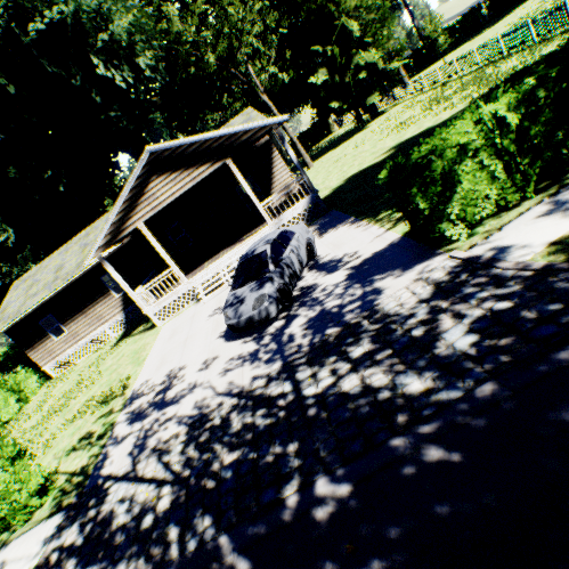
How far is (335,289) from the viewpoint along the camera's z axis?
9.67 meters

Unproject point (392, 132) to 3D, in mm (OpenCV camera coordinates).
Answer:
(7274, -10237, 25338)

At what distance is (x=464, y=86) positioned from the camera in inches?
931

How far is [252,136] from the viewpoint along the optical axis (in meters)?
16.1

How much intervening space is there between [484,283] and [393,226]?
5005mm

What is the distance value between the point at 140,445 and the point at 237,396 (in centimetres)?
296

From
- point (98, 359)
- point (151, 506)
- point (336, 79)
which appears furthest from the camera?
point (336, 79)

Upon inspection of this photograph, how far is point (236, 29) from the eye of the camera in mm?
30471

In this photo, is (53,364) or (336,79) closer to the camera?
(53,364)

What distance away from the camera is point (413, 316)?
6.65 meters

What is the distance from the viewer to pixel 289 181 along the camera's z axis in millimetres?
21736

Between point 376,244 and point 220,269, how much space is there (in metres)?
8.53

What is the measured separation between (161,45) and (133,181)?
857 inches

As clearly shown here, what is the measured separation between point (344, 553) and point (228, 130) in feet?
49.8

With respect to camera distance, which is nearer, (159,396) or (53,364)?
(159,396)

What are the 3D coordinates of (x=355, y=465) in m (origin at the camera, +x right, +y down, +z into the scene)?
(0.91, 2.35, 4.71)

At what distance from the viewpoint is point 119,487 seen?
24.7 ft

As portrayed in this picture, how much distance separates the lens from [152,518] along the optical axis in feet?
19.8

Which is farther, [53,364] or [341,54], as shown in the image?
[341,54]

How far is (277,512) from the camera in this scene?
4.76 meters

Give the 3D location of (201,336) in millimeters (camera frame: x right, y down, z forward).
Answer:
(-2999, 1886, 12888)

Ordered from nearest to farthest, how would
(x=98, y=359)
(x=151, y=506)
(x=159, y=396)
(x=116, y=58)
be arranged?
(x=151, y=506) < (x=159, y=396) < (x=98, y=359) < (x=116, y=58)

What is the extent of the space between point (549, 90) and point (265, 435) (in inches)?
321
